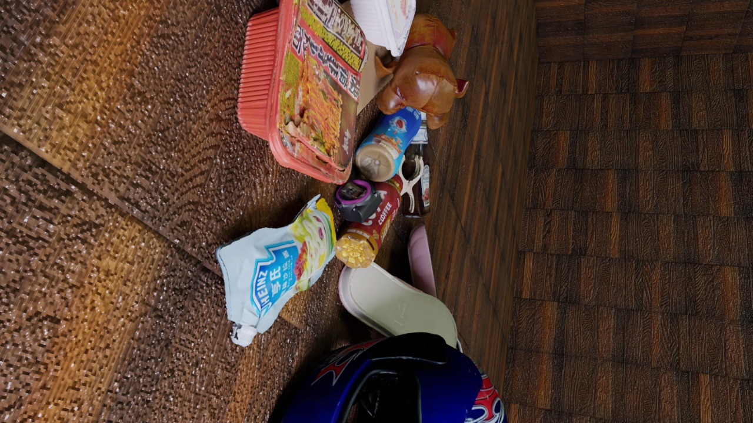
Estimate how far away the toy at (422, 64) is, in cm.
81.7
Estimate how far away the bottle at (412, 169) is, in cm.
98.4
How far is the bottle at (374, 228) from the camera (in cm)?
77.5
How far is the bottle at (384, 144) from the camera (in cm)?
83.8
